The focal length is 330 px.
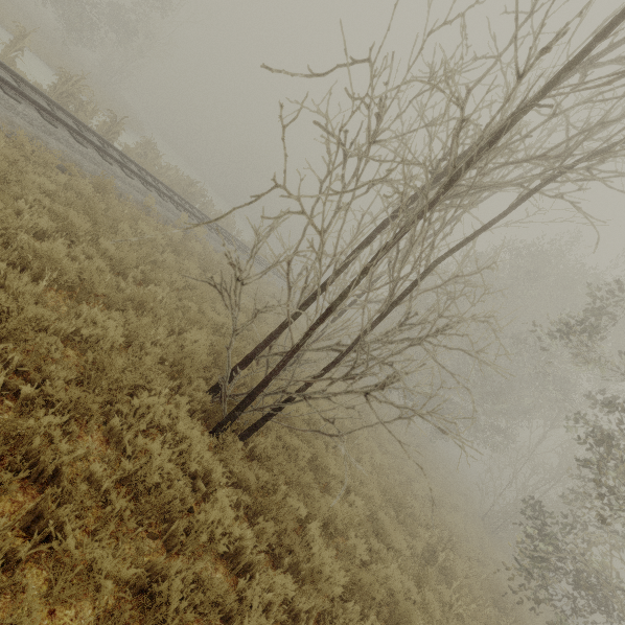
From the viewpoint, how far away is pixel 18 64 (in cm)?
1489

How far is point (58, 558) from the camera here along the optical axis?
2.75 m

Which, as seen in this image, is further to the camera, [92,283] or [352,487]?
[352,487]

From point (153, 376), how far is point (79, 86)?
1471cm

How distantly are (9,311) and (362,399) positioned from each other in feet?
53.8

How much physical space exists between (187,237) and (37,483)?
12.0 meters

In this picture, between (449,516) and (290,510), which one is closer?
(290,510)

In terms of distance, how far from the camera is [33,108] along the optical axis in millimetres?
8890

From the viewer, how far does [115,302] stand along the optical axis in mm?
6082

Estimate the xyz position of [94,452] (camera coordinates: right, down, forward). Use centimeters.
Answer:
(-253, 161, 385)

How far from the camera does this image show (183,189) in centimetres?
2045

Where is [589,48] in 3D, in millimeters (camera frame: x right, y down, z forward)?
(2806, -2680, 3410)

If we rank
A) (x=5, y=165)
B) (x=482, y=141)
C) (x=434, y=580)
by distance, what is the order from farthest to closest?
(x=434, y=580) > (x=5, y=165) > (x=482, y=141)

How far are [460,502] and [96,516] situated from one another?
21209 millimetres

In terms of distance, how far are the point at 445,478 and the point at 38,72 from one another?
3225cm

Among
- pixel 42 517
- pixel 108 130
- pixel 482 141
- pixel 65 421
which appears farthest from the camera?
pixel 108 130

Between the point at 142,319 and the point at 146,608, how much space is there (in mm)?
3912

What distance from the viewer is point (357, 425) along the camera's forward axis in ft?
42.2

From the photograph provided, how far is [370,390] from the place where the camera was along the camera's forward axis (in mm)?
5041

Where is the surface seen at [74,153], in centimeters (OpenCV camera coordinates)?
(-690, -463, 942)

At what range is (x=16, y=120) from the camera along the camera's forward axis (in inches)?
302

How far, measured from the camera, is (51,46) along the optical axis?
24.0 metres
